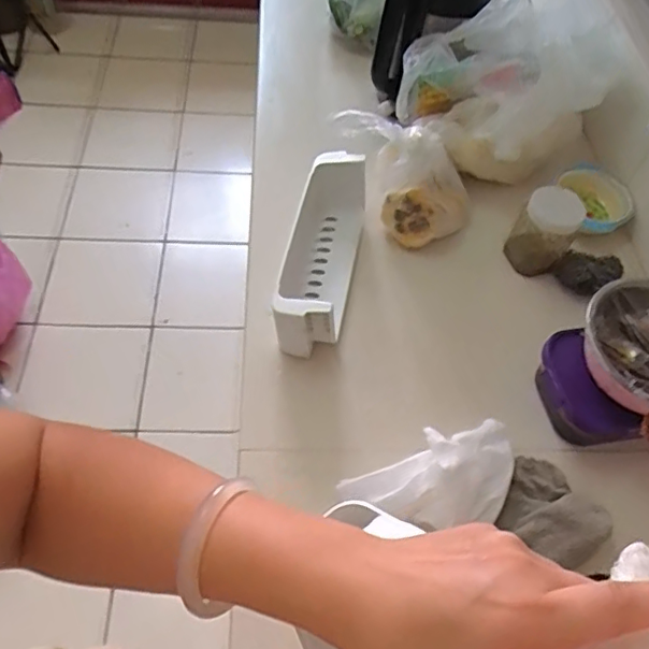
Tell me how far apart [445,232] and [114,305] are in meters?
1.083

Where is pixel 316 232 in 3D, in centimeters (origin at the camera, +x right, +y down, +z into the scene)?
(-1.1, -12.6, 83.8)

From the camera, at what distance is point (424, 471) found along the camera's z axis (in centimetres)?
60.8

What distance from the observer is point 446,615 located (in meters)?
0.244

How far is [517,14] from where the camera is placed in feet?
2.614

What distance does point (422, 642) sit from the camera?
0.244 meters

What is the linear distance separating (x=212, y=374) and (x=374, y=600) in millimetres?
1509

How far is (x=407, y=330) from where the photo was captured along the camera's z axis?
0.782 m

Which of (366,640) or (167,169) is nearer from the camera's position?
(366,640)

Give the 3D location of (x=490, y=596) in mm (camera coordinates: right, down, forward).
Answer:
(67, 109, 245)

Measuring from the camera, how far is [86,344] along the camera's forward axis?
1.634 meters

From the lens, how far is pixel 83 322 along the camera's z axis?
5.308 feet

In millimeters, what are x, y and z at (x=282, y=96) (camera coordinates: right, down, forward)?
(-74, -398, 1062)

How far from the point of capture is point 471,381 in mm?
762

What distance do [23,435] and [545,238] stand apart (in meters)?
0.679

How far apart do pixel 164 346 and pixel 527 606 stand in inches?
59.92

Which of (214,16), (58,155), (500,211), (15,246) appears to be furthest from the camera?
(214,16)

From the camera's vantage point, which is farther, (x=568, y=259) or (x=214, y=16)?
(x=214, y=16)

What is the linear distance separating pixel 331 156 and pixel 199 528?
0.620 meters

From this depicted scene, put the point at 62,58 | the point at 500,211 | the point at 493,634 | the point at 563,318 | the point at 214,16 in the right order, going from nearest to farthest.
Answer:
1. the point at 493,634
2. the point at 563,318
3. the point at 500,211
4. the point at 62,58
5. the point at 214,16

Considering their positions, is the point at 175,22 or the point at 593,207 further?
the point at 175,22

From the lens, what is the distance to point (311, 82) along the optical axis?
1.090 m

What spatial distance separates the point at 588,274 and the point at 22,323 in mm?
1348
